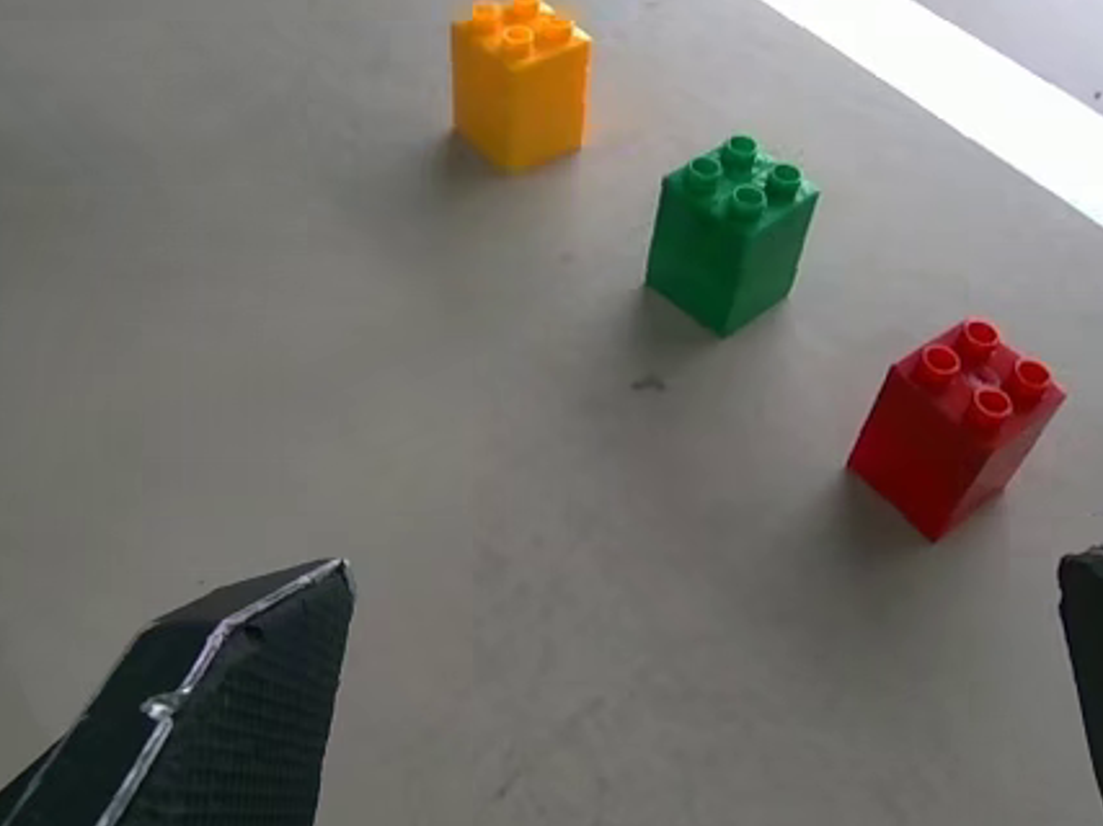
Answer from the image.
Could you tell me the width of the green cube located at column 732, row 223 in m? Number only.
0.04
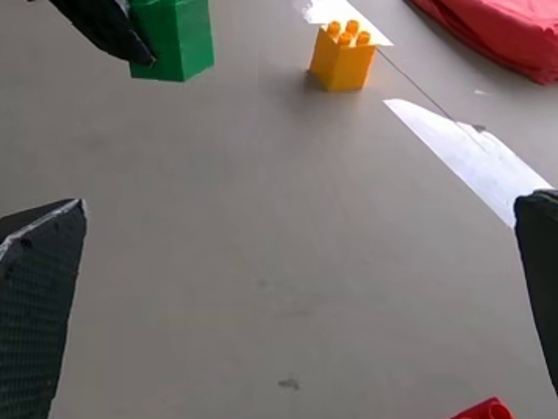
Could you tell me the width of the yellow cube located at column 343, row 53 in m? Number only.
0.04
